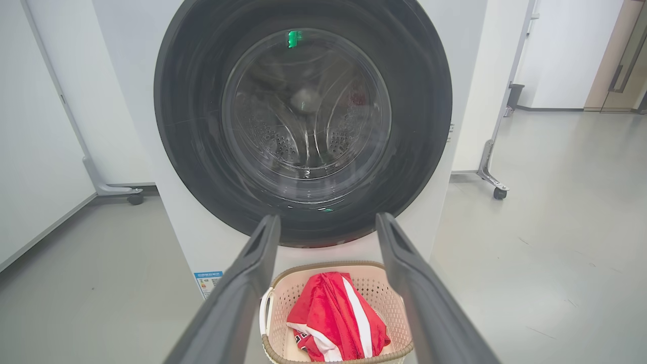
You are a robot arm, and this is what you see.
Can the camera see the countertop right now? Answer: No.
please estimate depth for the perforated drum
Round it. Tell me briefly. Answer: The camera sees the perforated drum at a depth of 50 cm.
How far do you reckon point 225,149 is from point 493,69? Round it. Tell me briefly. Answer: The estimated distance from point 493,69 to point 225,149 is 113 cm.
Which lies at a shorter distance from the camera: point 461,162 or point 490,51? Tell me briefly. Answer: Measured from the camera, the closer of point 461,162 and point 490,51 is point 490,51.
